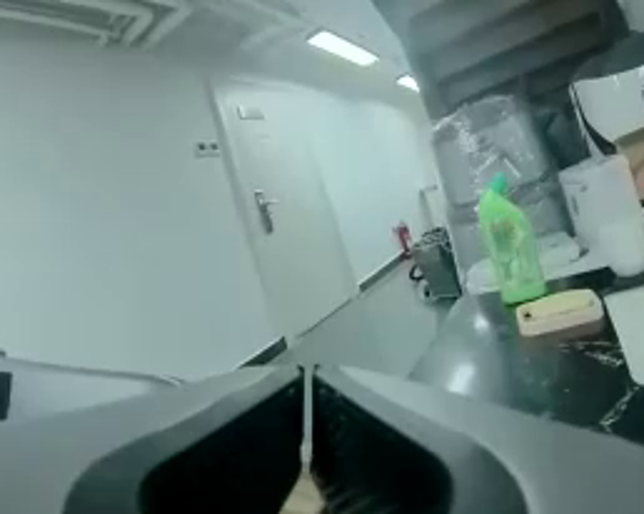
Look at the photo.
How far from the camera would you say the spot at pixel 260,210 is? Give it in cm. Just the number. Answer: 273.0
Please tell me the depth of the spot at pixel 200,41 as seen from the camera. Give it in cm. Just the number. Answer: 249.9
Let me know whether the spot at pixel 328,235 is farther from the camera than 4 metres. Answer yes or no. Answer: No.
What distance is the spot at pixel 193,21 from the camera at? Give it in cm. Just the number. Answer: 236.8
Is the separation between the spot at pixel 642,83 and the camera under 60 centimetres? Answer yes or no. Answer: No.
